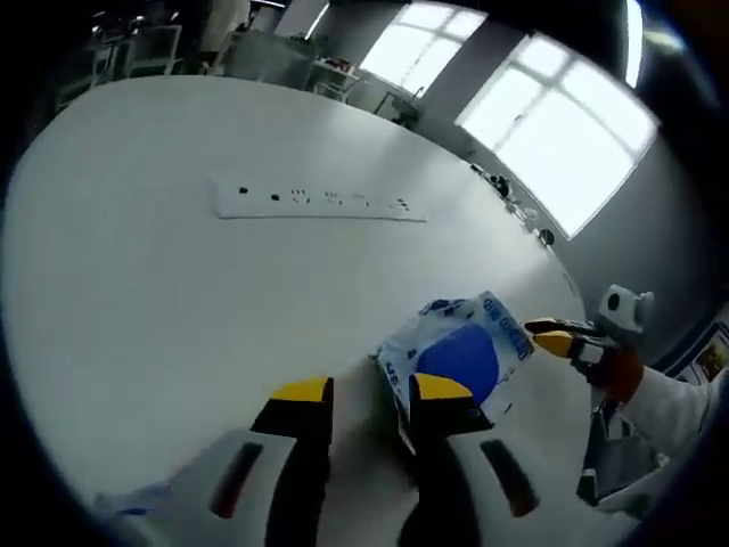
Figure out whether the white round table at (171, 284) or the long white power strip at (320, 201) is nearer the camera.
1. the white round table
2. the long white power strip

1.

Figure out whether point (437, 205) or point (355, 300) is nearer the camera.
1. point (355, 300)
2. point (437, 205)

1.

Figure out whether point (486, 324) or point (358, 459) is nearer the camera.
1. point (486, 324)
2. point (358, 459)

2.

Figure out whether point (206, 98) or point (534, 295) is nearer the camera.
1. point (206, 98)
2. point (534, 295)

1.

